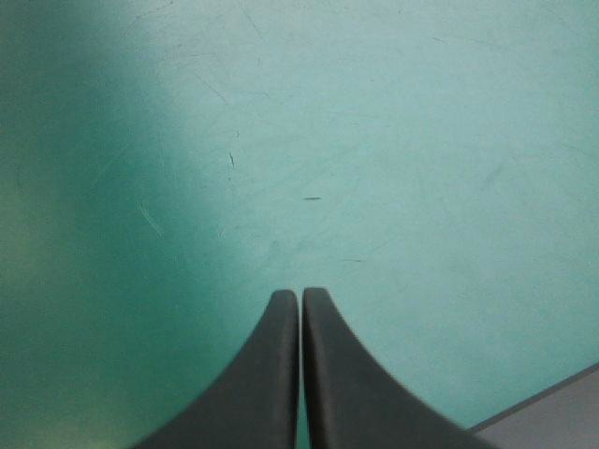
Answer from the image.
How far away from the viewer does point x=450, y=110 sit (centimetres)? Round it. Maybe 28cm.
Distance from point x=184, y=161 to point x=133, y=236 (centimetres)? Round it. About 5cm apart.
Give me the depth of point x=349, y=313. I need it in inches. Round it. I'd estimate 9in.
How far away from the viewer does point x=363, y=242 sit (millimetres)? It's roughly 248mm from the lens.
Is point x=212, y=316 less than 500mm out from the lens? yes
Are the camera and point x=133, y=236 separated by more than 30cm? no
